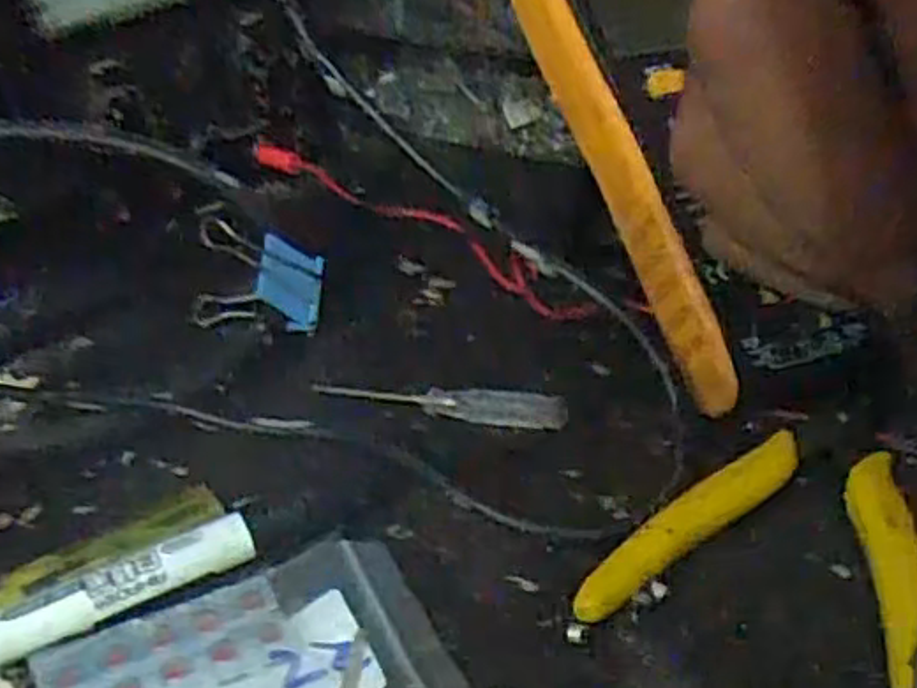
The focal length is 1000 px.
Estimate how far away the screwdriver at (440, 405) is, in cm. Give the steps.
Edge pixels: (317, 393), (567, 410)
Actual size across the line of sight ≈ 8.5 cm
Apparent size = √((567 − 317)² + (410 − 393)²) = 251 px
Distance from the camera = focal length × actual size ÷ apparent size = 1000 × 8.5 ÷ 251 = 33.9 cm
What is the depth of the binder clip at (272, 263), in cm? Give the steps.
Edge pixels: (198, 301), (322, 301)
Actual size across the line of sight ≈ 5.1 cm
Apparent size = 322 − 198 = 124 px
Distance from the camera = focal length × actual size ÷ apparent size = 1000 × 5.1 ÷ 124 = 41.1 cm
